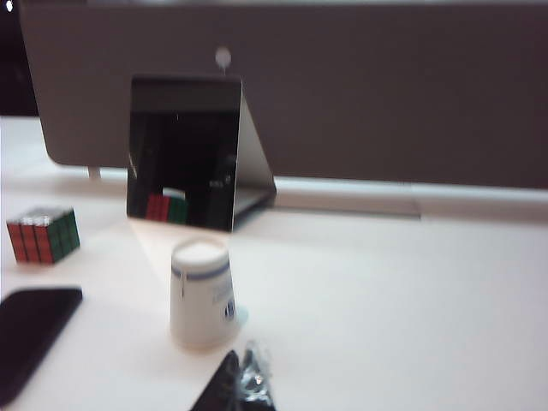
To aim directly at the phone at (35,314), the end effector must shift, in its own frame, down.
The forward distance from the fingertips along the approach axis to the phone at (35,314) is 21.5 cm.
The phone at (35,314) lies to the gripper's left.
